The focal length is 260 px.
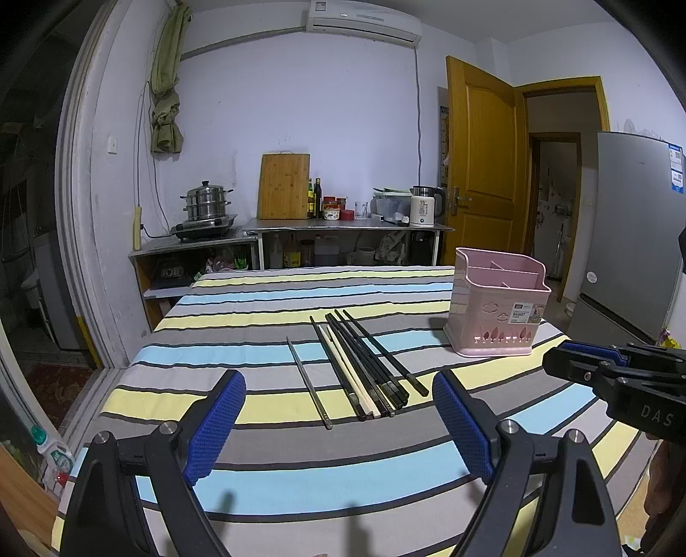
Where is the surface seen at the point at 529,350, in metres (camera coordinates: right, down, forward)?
(0.285, 0.078, 0.318)

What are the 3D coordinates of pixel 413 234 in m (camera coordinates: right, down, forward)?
(0.452, -0.400, 1.570)

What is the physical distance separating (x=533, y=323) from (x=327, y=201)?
1439 millimetres

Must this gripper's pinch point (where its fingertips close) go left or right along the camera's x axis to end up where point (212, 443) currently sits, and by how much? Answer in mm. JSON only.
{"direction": "left", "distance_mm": 44}

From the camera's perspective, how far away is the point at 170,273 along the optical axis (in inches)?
47.29

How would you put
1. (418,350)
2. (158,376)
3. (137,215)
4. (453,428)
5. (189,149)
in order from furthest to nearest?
(189,149)
(137,215)
(418,350)
(158,376)
(453,428)

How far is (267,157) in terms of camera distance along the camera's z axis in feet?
4.521

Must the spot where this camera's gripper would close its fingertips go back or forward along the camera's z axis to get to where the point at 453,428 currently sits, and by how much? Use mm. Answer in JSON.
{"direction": "back", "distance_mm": 46}

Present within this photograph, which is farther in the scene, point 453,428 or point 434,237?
point 434,237

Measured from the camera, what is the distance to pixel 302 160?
1.415 meters

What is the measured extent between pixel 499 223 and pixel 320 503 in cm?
190.2

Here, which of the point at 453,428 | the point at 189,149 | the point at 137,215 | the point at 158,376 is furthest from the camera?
the point at 189,149

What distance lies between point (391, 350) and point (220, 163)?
4.989ft

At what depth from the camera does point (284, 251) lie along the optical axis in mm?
1516

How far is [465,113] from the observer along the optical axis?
1.186 m

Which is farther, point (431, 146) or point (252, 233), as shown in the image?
point (431, 146)

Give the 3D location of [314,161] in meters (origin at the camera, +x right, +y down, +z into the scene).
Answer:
(-0.164, -0.845, 1.460)

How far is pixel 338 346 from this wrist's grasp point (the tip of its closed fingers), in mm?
223

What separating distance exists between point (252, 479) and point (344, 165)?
1665 millimetres

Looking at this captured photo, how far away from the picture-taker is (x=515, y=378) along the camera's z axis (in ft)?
0.911

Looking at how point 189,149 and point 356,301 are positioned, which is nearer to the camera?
point 356,301

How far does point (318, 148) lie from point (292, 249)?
2.143 ft

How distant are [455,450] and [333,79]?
72.48 inches

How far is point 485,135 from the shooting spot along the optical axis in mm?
1260

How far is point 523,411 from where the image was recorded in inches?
8.83

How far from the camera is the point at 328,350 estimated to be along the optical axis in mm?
345

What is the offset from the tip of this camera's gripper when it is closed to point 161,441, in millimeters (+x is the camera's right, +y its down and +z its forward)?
(-55, 9, -72)
